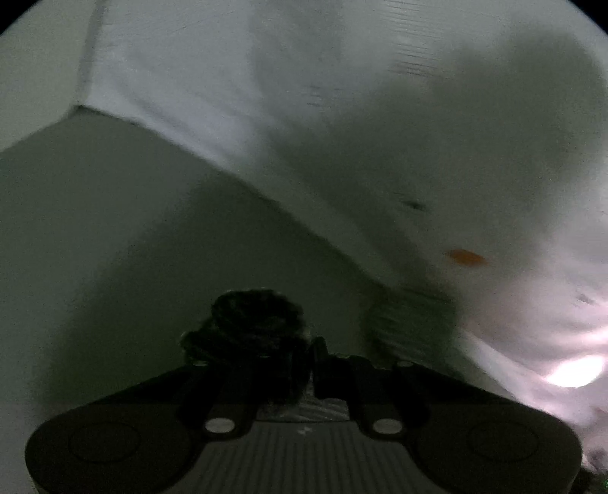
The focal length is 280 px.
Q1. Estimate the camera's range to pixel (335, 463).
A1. 4.7 cm

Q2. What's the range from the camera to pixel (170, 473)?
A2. 3.9 cm

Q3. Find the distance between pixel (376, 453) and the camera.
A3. 4.9 cm

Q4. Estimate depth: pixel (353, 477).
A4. 4.2 cm

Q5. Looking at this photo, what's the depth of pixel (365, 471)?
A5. 4.4 cm

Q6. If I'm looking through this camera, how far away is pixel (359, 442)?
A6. 5.3 cm

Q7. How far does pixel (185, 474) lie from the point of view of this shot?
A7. 4.0 cm

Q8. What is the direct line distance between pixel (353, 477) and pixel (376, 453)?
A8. 0.9 cm

